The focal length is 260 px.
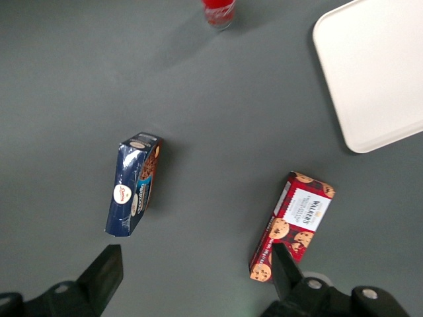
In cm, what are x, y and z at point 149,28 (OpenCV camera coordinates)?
(-10.7, -22.3, 42.6)

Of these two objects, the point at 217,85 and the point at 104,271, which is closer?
the point at 104,271

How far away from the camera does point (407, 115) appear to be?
1.496ft

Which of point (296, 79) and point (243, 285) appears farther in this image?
point (243, 285)

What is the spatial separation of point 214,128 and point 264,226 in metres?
0.225

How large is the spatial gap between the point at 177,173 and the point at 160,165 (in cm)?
3.6

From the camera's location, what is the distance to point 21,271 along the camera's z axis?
0.557m

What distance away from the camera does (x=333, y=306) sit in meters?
0.097

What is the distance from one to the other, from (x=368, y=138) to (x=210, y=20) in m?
0.346

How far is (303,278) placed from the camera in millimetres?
109

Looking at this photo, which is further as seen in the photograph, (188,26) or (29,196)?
(29,196)

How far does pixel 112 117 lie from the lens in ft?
1.522

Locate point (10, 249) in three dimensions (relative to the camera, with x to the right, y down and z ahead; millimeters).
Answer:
(-433, 186, 544)

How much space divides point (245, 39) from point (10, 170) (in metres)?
0.505

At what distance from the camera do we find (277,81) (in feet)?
1.458

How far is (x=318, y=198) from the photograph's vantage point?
446 mm

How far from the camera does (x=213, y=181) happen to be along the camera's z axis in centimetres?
49.8

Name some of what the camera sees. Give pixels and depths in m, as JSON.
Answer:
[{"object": "cookie box", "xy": [133, 185], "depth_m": 0.390}]
